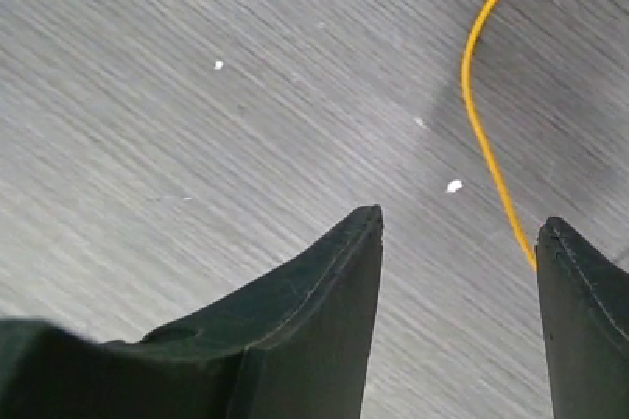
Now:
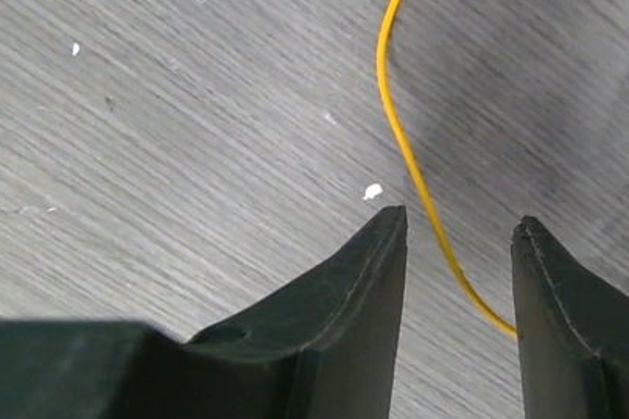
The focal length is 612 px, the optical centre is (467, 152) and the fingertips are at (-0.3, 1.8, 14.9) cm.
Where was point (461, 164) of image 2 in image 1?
[531, 163]
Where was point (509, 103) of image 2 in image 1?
[573, 111]
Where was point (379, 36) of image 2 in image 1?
[464, 54]
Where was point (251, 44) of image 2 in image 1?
[358, 60]
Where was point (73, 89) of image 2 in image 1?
[213, 97]
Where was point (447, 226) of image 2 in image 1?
[519, 218]
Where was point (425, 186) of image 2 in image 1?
[503, 182]
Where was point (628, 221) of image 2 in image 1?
out of view
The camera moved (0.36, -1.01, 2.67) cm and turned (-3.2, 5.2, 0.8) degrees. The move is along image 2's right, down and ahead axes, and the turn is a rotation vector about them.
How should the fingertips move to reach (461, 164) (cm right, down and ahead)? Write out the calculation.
Same point in image 1: (531, 163)
Lens distortion: small
With the camera's turn undone = (531, 163) rotated by (3.2, -5.2, -0.8) degrees = (475, 128)
Shift in y = 128 − 164 = -36 px
Pixels from centre = 128 − 152 = -24 px
Depth = (focal length × move down − pixels from centre × move ahead) / shift = (612 × (-1.01) − (-24) × 2.67) / (-36) = (-618.12 − (-64.08)) / (-36) = -554.04 / (-36) = 15.4 cm
Right of the camera = (x − centre x) × depth / focal length = (461 − 467) × 15.4 / 612 = -0.2 cm
Down from the camera = (y − centre y) × depth / focal length = (164 − 152) × 15.4 / 612 = 0.3 cm
Offset = (right, down, depth) − fingertips = (-0.2, 0.3, 15.4) − (-0.3, 1.8, 14.9) = (0.1, -1.5, 0.5) cm
Is that point where the fingertips would close? maybe
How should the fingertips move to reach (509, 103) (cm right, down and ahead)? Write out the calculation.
Same point in image 1: (573, 111)
Lens distortion: small
With the camera's turn undone = (573, 111) rotated by (3.2, -5.2, -0.8) degrees = (516, 76)
Shift in y = 76 − 103 = -27 px
Pixels from centre = 76 − 152 = -76 px
Depth = (focal length × move down − pixels from centre × move ahead) / shift = (612 × (-1.01) − (-76) × 2.67) / (-27) = (-618.12 − (-202.92)) / (-27) = -415.2 / (-27) = 15.4 cm
Right of the camera = (x − centre x) × depth / focal length = (509 − 467) × 15.4 / 612 = 1.1 cm
Down from the camera = (y − centre y) × depth / focal length = (103 − 152) × 15.4 / 612 = -1.2 cm
Offset = (right, down, depth) − fingertips = (1.1, -1.2, 15.4) − (-0.3, 1.8, 14.9) = (1.4, -3.0, 0.5) cm
Is that point where the fingertips would close? no
